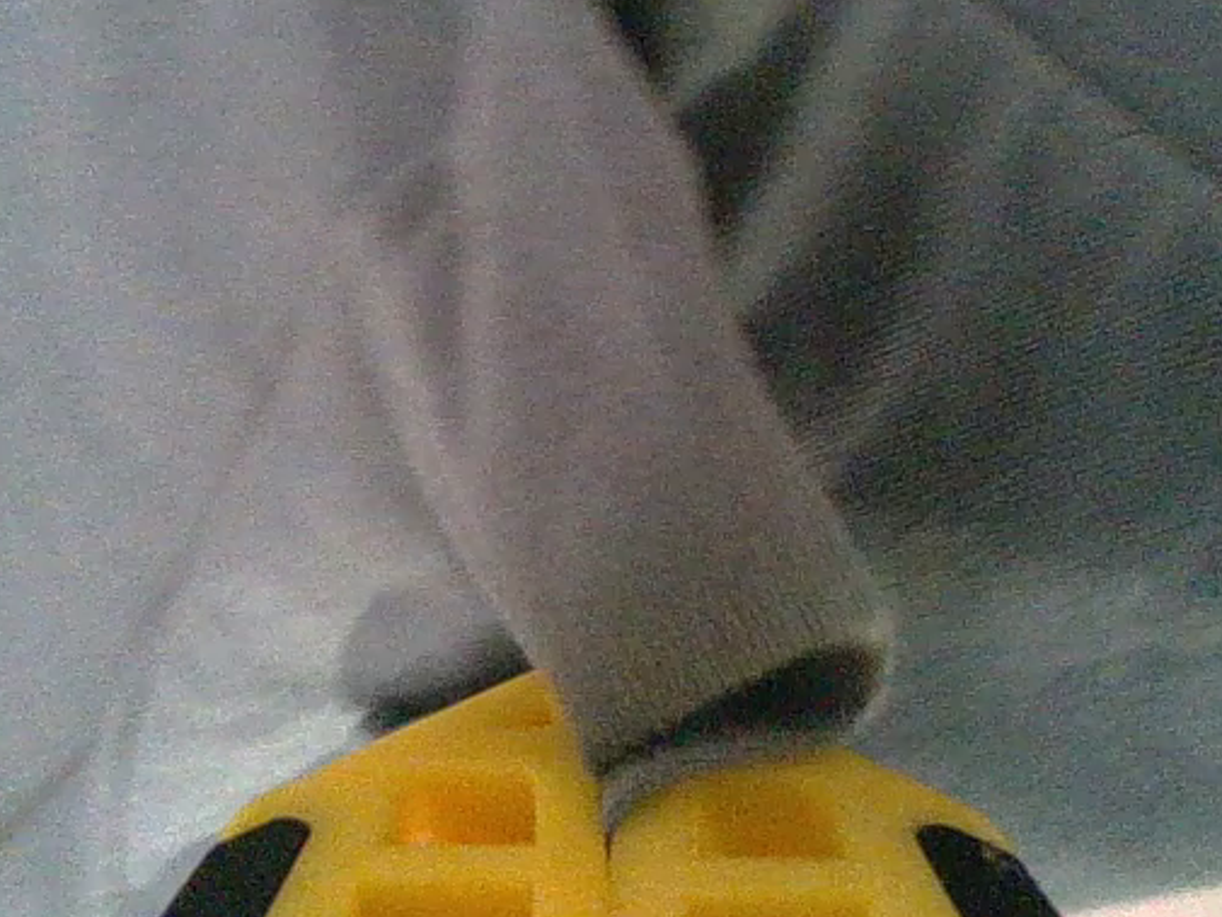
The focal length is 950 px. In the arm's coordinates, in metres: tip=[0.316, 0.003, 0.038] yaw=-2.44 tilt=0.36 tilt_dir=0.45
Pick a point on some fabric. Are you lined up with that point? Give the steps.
Fabric: pixel (158, 49)
Spot straight below the gripper: (676, 590)
Error right in the picture ≈ -0.067 m
Error up in the picture ≈ 0.060 m
Picture right, in the arm's axes = (cos(yaw), sin(yaw)) = (cos(-2.44), sin(-2.44)) = (-0.764, -0.645)
Picture up, in the arm's axes = (-sin(yaw), cos(yaw)) = (0.645, -0.764)
Move = error right × picture right + error up × picture up = -0.067 × (-0.764, -0.645) + 0.060 × (0.645, -0.764) = (0.090, -0.003) m
Target = tip + move = (0.316, 0.003) + (0.090, -0.003) = (0.406, 0.000) m
Distance to move = √(0.090² + (-0.003)²) = 0.090 m
Lined up (within 0.02 m)? 0.090 ≥ 0.02, so no
